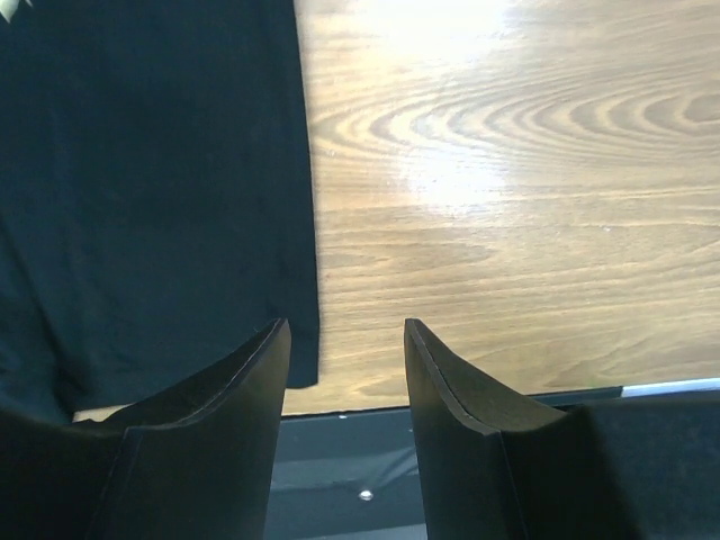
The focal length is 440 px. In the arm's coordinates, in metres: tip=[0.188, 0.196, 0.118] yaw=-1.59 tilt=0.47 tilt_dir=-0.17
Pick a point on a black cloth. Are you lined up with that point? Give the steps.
Black cloth: pixel (159, 231)
Going straight down, the gripper lands at: (336, 231)
Gap right in the picture: about -0.096 m
Gap up in the picture: about 0.004 m
Picture right, in the arm's axes = (cos(yaw), sin(yaw)) = (cos(-1.59), sin(-1.59)) = (-0.019, -1.000)
Picture up, in the arm's axes = (-sin(yaw), cos(yaw)) = (1.000, -0.019)
Move = gap right * picture right + gap up * picture up = -0.096 * (-0.019, -1.000) + 0.004 * (1.000, -0.019) = (0.006, 0.096) m
Target = tip + move = (0.188, 0.196) + (0.006, 0.096) = (0.194, 0.292) m
Distance to move = sqrt(0.006^2 + 0.096^2) = 0.096 m
Lined up (within 0.02 m)? 0.096 >= 0.02, so no
